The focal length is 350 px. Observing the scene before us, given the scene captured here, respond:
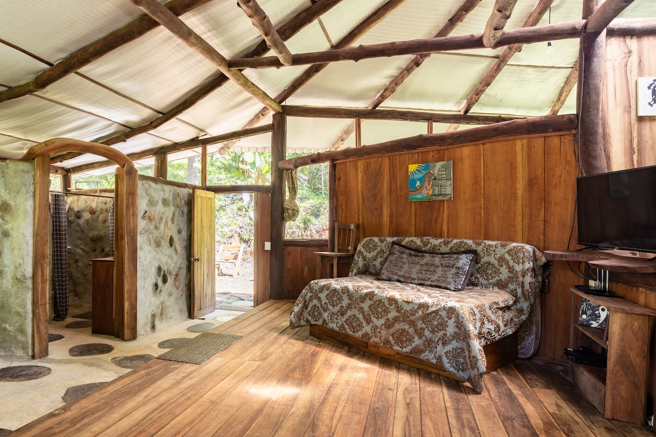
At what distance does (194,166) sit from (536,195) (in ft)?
26.8

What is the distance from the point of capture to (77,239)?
19.7 feet

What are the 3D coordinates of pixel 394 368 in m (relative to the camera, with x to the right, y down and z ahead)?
(0.55, 1.23, 2.88)

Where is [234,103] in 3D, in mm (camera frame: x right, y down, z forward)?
(-1431, -1766, 5391)

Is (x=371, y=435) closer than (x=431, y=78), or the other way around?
(x=371, y=435)

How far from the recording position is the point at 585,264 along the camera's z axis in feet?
9.61

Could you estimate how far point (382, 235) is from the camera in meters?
4.36

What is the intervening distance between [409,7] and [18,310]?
5.27 m

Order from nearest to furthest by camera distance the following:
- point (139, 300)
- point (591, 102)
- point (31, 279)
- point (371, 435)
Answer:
point (371, 435)
point (591, 102)
point (31, 279)
point (139, 300)

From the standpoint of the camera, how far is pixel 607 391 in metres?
2.11

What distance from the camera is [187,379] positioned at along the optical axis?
262cm

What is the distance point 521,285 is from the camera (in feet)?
9.84

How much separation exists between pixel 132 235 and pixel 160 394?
88.4 inches

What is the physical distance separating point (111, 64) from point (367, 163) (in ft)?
9.80

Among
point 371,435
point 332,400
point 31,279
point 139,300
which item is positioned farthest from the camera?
point 139,300

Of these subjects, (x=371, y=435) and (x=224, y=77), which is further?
(x=224, y=77)

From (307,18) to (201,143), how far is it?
10.7 feet

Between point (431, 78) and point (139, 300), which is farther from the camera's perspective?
point (431, 78)

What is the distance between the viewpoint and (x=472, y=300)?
272cm

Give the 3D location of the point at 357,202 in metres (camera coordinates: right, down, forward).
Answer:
(0.39, -0.20, 4.61)

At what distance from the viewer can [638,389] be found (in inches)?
80.9

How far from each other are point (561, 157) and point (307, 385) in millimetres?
2871

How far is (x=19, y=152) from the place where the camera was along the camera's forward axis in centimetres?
557
